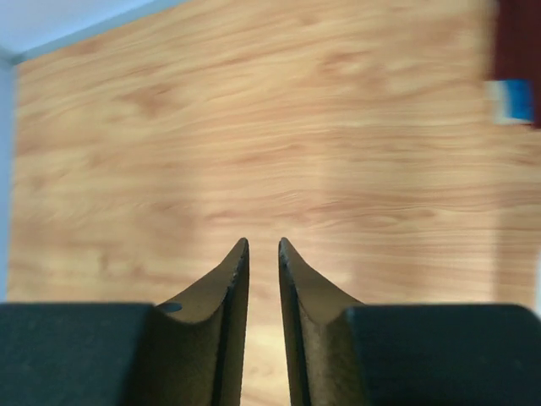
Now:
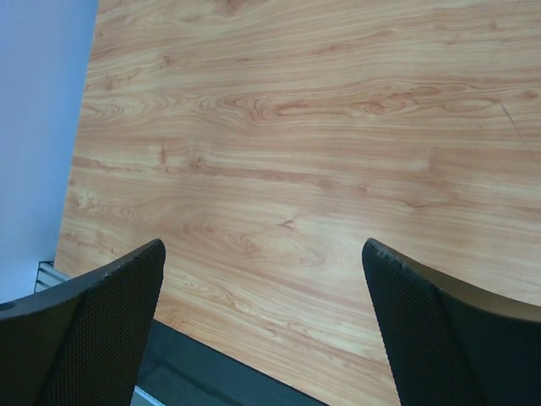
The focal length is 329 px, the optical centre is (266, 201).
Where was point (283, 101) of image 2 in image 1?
[213, 211]
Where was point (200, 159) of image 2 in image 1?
[141, 266]
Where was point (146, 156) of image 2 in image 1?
[86, 262]
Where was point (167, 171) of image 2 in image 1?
[109, 278]
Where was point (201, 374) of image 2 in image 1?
out of view
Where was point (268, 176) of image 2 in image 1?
hidden
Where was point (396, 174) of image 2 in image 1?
hidden
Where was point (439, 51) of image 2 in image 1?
[347, 167]
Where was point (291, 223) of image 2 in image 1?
hidden
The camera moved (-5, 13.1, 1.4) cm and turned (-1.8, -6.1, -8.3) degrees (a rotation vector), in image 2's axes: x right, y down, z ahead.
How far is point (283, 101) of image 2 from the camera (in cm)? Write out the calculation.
In image 1: (213, 211)
Lens distortion: small
Without the rotation = (213, 211) rotated by (1.8, 6.1, 8.3) degrees = (248, 195)
Parallax in y = 195 − 101 = 94 px
Pixels from centre = 195 − 201 = -6 px
Depth = (focal length × move down − pixels from centre × move ahead) ÷ parallax = (329 × 13.1 − (-6) × 1.4) ÷ 94 = (4309.9 − (-8.4)) ÷ 94 = 4318.3 ÷ 94 = 45.9 cm
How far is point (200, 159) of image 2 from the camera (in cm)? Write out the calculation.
In image 1: (141, 266)
Lens distortion: small
Without the rotation = (141, 266) rotated by (1.8, 6.1, 8.3) degrees = (173, 238)
Parallax in y = 238 − 159 = 79 px
Pixels from centre = 238 − 201 = 37 px
Depth = (focal length × move down − pixels from centre × move ahead) ÷ parallax = (329 × 13.1 − 37 × 1.4) ÷ 79 = (4309.9 − 51.8) ÷ 79 = 4258.1 ÷ 79 = 53.9 cm
